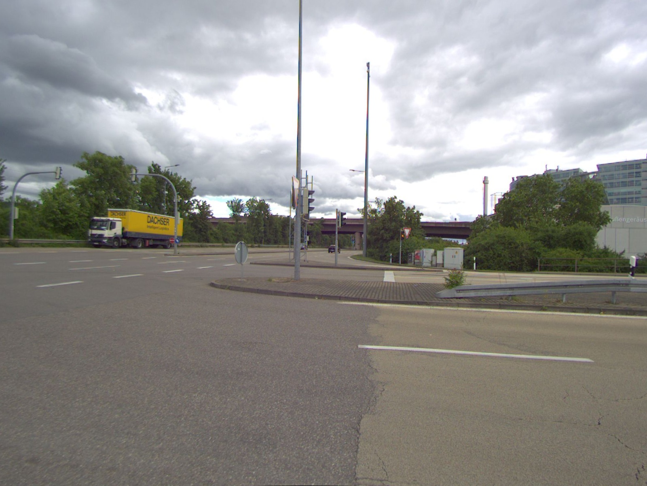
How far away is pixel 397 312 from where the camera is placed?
8.16 meters

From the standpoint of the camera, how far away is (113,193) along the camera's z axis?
45.0 meters

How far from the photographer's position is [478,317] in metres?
8.02

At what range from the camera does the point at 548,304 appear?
10040 mm

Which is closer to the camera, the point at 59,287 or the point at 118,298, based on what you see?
the point at 118,298

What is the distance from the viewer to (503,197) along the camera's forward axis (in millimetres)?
61337

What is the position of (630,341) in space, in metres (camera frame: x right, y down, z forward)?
(4.79, 1.48, 6.42)

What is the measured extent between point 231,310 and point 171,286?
12.5ft

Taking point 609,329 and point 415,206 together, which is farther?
point 415,206

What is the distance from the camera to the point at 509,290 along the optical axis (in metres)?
10.8

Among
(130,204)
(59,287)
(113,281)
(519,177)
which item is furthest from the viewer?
(519,177)

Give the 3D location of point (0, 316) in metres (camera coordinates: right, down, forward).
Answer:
(-5.35, 1.16, 6.37)

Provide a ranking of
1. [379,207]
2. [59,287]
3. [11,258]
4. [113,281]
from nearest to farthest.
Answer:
[59,287] < [113,281] < [11,258] < [379,207]

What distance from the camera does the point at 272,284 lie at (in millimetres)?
11291

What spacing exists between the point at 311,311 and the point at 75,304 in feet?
15.2

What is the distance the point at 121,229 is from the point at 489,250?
1445 inches

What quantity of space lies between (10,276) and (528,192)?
65.1 metres

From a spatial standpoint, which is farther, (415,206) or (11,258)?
(415,206)

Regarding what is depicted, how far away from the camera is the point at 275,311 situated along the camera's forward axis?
25.6 ft

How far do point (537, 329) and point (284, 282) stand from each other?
22.4 feet

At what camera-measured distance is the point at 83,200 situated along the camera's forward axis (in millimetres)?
41386

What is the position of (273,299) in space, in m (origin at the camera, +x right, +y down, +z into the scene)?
(-1.18, 1.25, 9.24)

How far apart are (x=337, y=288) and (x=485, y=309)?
375 centimetres
